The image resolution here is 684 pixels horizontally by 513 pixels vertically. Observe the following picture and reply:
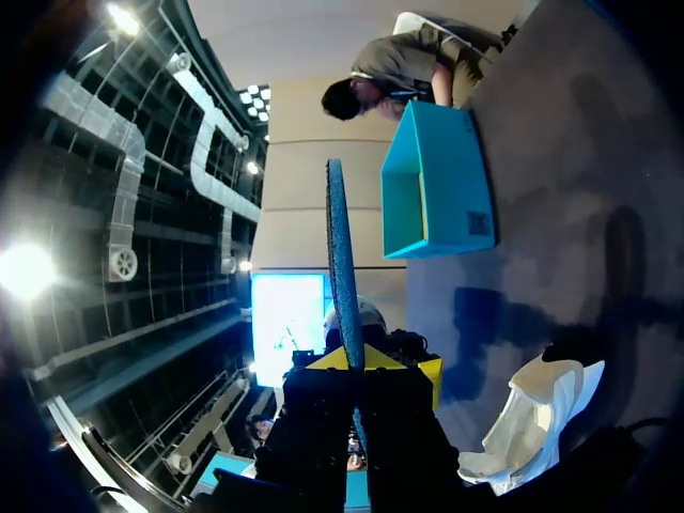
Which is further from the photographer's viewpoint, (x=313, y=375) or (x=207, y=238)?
(x=207, y=238)

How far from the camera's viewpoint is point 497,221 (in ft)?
1.133

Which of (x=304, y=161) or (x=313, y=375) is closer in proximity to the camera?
(x=313, y=375)

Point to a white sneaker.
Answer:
(529, 422)

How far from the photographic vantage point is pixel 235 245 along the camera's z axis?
547.1 cm

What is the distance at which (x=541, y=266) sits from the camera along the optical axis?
0.792ft

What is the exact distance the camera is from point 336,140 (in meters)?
2.217

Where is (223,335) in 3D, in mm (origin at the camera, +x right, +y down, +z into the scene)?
(-3420, 1851, 4836)

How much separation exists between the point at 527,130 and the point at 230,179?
5972mm

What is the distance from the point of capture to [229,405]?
4.353 metres

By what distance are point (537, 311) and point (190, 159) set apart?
5.074 metres

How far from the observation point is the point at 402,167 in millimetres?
668

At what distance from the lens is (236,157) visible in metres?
4.841

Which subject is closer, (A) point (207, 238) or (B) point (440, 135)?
(B) point (440, 135)

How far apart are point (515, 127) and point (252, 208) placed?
6256mm

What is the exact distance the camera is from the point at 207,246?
4.495 metres

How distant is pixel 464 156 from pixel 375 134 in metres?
2.224

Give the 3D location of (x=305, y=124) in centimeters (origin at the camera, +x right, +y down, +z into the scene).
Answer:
(-58.1, -154.1, 212.0)
